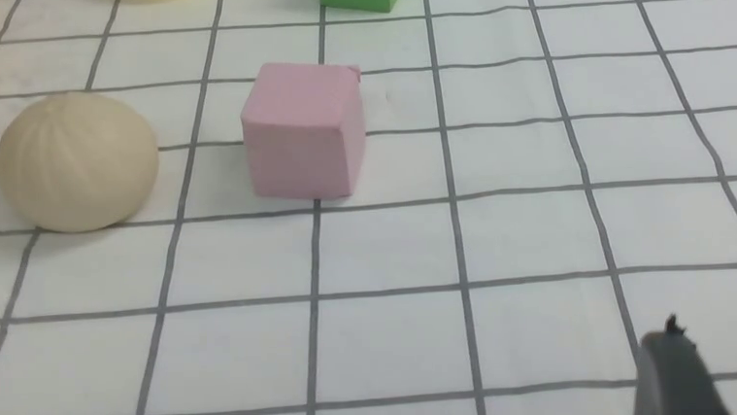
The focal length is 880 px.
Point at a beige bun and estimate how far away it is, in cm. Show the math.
Location: (76, 159)
Endpoints: (77, 91), (77, 232)
Apparent span = 232 - 91 = 141 px
Actual span ≈ 4.7 cm
Depth = focal length * actual span / apparent span = 880 * 4.7 / 141 = 29.3 cm
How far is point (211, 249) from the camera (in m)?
0.297
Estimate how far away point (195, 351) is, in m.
0.266
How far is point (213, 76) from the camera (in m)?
0.370
